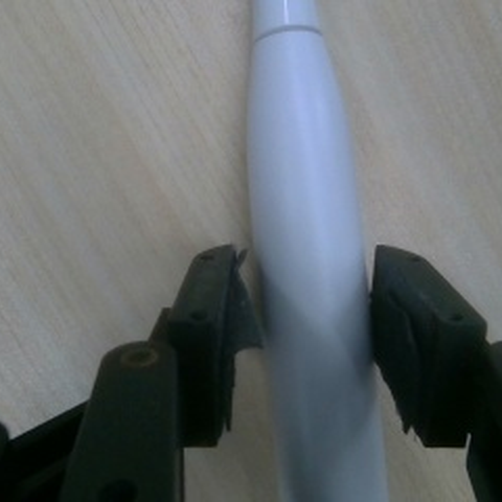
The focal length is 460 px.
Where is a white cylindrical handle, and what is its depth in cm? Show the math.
Location: (302, 174)
Edge pixels: (259, 257), (363, 247)
Size in pixels = sqrt((363 - 259)^2 + (257 - 247)^2) = 104 px
Actual size: about 2.1 cm
Distance = focal length * actual size / size in pixels = 460 * 2.1 / 104 = 9.3 cm
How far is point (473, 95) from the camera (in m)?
0.124
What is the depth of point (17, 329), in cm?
11.8
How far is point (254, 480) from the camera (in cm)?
12.3
